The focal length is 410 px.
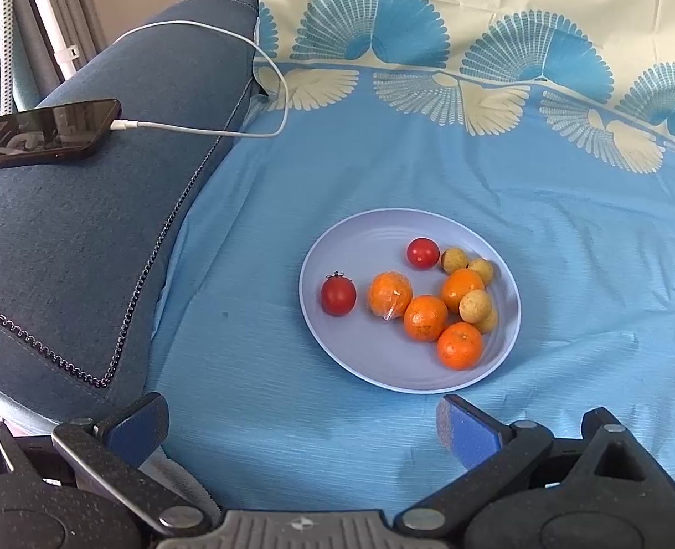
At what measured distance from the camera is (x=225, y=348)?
331 millimetres

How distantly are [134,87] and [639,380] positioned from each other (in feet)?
1.860

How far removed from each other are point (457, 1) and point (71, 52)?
27.33 inches

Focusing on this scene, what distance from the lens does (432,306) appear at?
323 millimetres

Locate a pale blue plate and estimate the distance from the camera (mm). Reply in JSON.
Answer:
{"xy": [372, 360], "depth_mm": 322}

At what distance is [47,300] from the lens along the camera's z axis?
223 millimetres

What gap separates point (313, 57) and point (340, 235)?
1.300ft

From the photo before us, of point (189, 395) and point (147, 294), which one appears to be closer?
point (189, 395)

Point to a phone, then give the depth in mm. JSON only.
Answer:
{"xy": [40, 134], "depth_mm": 263}

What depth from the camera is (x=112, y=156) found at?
0.293 meters

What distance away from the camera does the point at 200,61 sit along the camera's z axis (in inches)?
17.22

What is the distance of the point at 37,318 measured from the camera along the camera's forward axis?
8.36 inches

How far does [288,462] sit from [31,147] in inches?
12.59

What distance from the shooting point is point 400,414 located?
290 mm

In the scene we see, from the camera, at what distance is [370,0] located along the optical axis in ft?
1.810

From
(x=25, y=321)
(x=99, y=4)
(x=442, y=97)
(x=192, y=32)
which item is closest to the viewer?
(x=25, y=321)

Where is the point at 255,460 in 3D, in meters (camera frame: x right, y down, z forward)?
(-0.058, 0.135, 0.275)

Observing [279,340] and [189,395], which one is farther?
[279,340]

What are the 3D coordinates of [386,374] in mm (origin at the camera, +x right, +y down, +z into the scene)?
(38, 77, 313)

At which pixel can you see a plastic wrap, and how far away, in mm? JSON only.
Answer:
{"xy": [390, 292], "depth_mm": 333}
